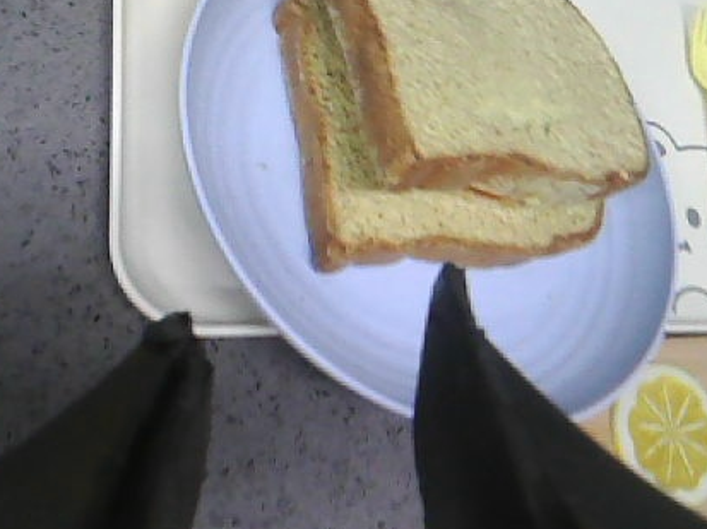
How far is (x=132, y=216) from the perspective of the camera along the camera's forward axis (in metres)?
0.299

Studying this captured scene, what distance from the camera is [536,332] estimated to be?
342mm

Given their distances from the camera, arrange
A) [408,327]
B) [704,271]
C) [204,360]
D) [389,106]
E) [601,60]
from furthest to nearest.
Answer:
[704,271] > [601,60] > [408,327] > [389,106] > [204,360]

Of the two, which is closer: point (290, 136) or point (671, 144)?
point (290, 136)

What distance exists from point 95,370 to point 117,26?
0.125 meters

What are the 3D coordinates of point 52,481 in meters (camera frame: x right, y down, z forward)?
(-0.027, 0.019, 0.076)

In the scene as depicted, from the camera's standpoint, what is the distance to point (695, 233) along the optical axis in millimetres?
424

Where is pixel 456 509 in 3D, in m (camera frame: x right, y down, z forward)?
(0.012, 0.029, 0.105)

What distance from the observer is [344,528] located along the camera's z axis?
31.0 centimetres

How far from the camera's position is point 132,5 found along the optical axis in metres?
0.320

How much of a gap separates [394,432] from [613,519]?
0.257 metres

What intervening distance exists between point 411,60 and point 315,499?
158 millimetres

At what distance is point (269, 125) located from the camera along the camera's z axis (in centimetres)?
32.4

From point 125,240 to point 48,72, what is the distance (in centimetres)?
7.1

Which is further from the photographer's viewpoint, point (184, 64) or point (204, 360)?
point (184, 64)

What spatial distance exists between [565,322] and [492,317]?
0.031 meters

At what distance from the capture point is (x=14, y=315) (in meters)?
0.277

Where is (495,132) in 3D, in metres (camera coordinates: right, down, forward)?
(0.048, -0.045, 0.285)

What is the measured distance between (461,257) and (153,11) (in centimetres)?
15.6

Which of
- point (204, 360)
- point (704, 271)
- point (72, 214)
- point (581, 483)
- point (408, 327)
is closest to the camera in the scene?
point (581, 483)

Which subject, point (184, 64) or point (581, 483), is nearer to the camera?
point (581, 483)

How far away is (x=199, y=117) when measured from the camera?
28.7 centimetres

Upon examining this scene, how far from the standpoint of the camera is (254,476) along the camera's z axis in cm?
30.0
